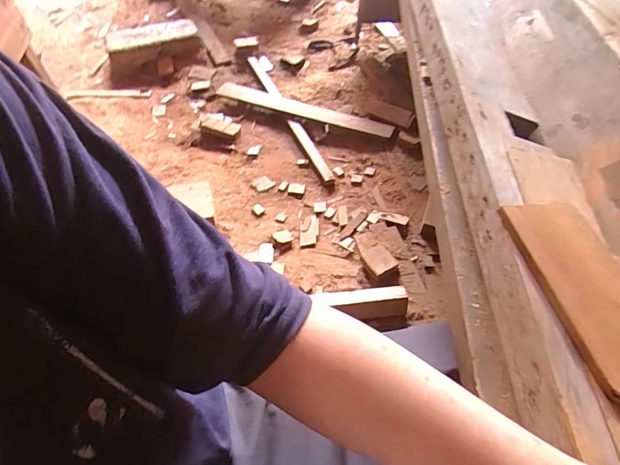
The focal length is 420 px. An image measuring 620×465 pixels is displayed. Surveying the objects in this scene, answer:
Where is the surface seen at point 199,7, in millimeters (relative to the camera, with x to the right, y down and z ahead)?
(-418, -849, 1571)

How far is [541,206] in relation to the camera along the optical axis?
18.30 inches

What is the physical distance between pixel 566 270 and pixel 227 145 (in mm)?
841

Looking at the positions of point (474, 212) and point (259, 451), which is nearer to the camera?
point (259, 451)

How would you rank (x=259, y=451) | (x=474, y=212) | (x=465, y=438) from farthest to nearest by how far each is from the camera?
(x=474, y=212), (x=259, y=451), (x=465, y=438)

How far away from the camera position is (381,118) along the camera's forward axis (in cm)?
106.8

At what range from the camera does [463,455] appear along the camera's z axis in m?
0.264

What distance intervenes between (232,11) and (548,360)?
176.8cm

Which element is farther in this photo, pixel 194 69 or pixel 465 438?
pixel 194 69

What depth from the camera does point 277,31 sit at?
1529 millimetres

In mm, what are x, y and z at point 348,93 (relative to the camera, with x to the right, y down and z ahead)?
(105, -383, 1153)

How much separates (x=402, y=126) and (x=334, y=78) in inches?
12.07

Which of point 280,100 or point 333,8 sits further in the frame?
point 333,8

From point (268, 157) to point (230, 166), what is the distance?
97mm

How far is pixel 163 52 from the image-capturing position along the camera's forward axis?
1.314 metres

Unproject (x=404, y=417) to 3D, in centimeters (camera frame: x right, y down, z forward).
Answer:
(6.3, 12.3, 27.7)

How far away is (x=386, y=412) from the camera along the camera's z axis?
0.919 ft

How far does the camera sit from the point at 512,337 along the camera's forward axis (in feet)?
1.336

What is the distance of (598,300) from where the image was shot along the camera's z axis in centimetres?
40.6

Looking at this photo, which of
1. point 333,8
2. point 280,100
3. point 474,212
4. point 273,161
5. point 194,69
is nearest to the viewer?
point 474,212

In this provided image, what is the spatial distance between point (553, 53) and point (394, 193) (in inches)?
15.35

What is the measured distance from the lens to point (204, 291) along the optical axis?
271mm

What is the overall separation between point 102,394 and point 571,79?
2.292 feet
